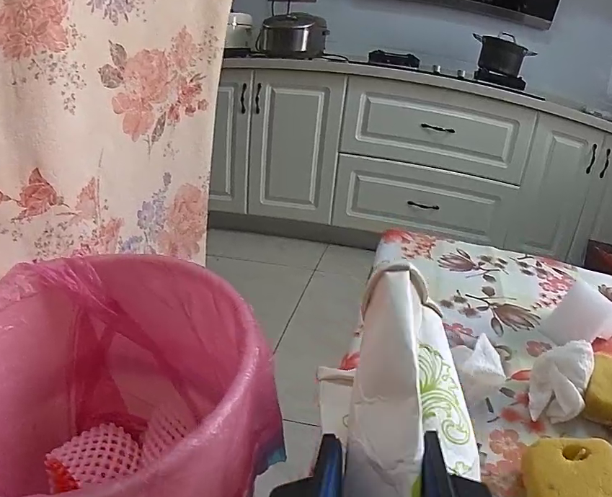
the point at column 166, row 233 z distance from camera: 0.606m
estimated 3D distance, the pink bin seen at column 88, row 412 to the white printed paper packet seen at column 390, row 412: 0.370m
depth at the point at column 433, row 350: 0.144m
closer to camera (the white printed paper packet seen at column 390, row 412 vs the pink bin seen at column 88, row 412): the white printed paper packet
dist the point at column 166, row 233 to the point at column 440, row 64: 1.821m
the point at column 396, row 163 z distance from camera: 1.730m
the point at column 471, row 410 to the point at column 433, row 350 straight line: 0.194m
the point at column 180, row 271 z distance from camera: 0.331m
